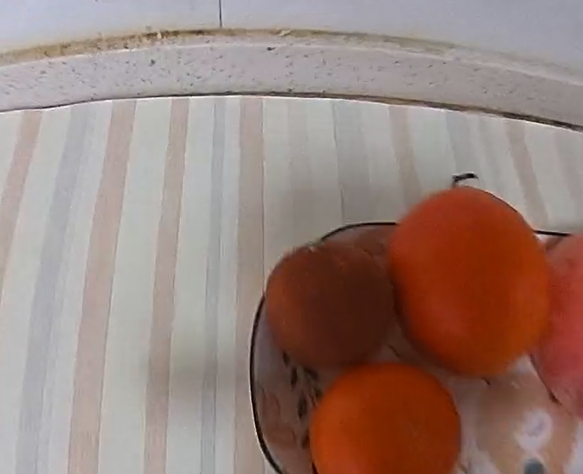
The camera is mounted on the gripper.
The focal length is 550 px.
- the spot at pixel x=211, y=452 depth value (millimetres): 241
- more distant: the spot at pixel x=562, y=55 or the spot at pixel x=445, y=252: spot at pixel x=562, y=55
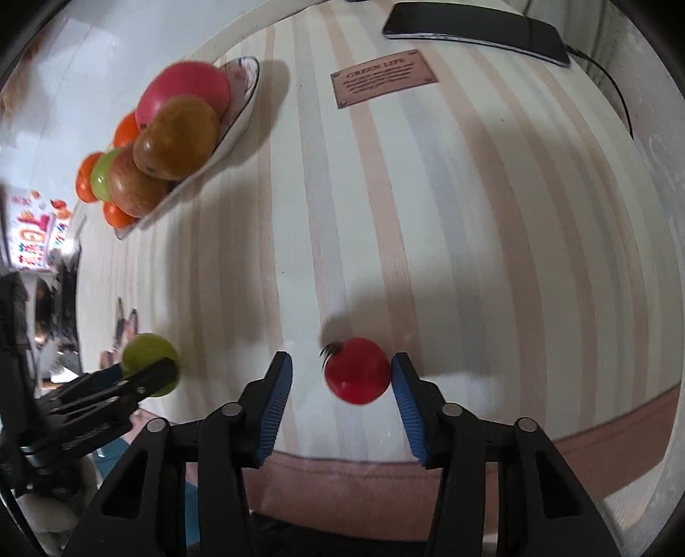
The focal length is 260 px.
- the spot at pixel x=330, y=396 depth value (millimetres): 144
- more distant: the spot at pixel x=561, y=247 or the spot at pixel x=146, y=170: spot at pixel x=146, y=170
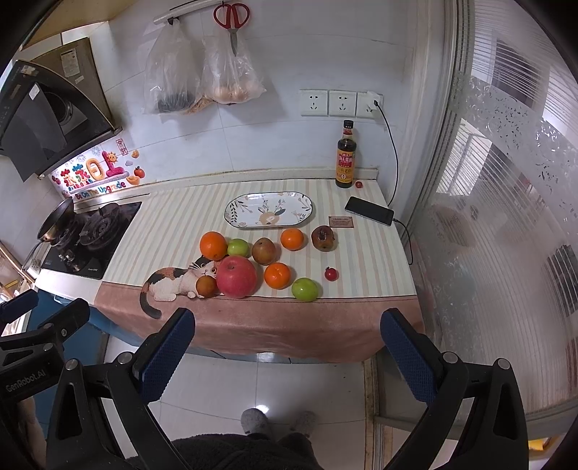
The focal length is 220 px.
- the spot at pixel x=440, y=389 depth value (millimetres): 49
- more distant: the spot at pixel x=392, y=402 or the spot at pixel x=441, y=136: spot at pixel x=392, y=402
